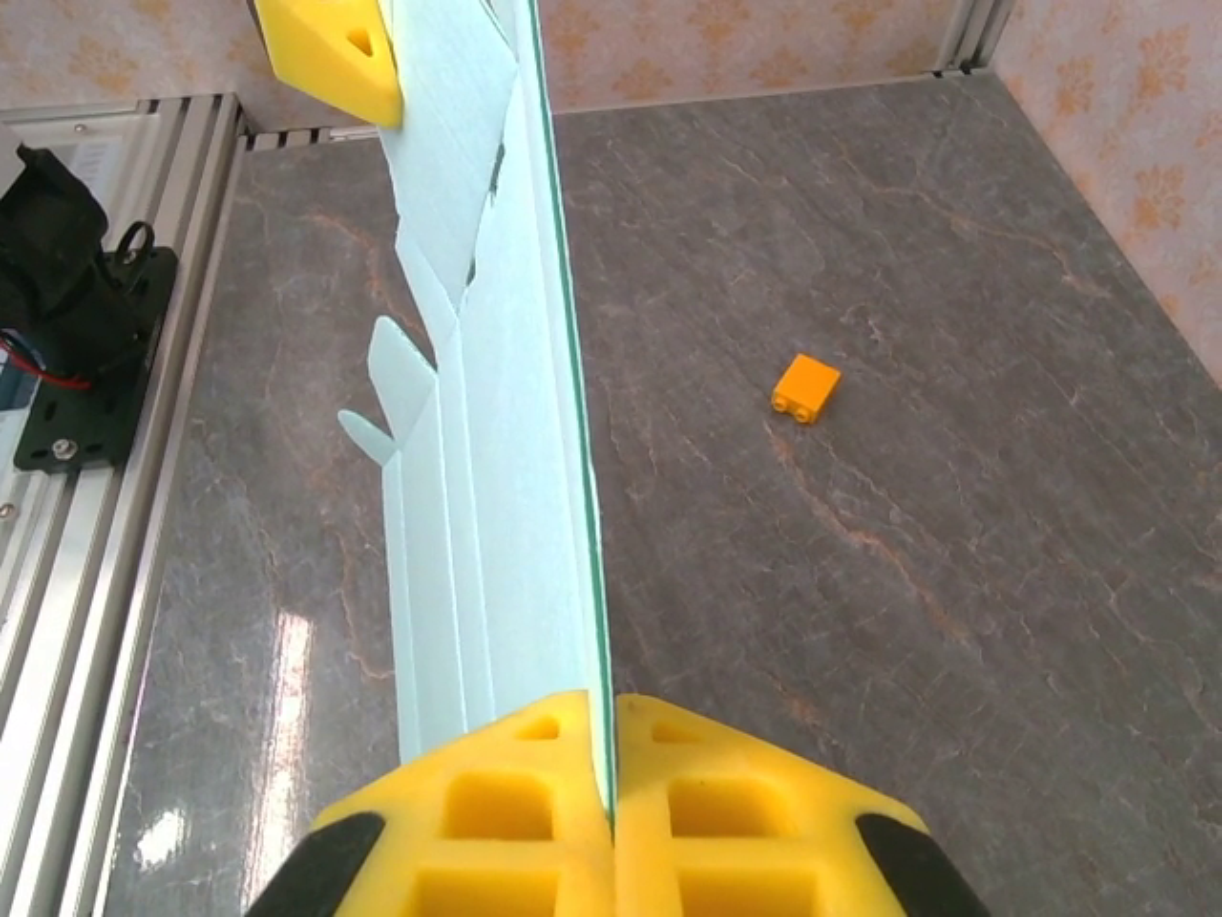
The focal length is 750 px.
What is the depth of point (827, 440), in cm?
49.2
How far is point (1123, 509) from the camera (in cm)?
46.2
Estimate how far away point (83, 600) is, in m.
0.443
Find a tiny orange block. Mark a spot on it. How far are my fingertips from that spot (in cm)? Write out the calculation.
Where the fingertips would meet: pixel (621, 733), depth ≈ 9.3 cm
Tiny orange block: pixel (806, 388), depth ≈ 49.4 cm
Ahead = object depth - fingertip depth = 49.4 - 9.3 = 40.1 cm
Right of the fingertips ≈ 12.4 cm
Down from the fingertips ≈ -7.7 cm
Straight-line distance = √(ahead² + right² + down²) = √(40.1² + 12.4² + (-7.7)²) = 42.7 cm
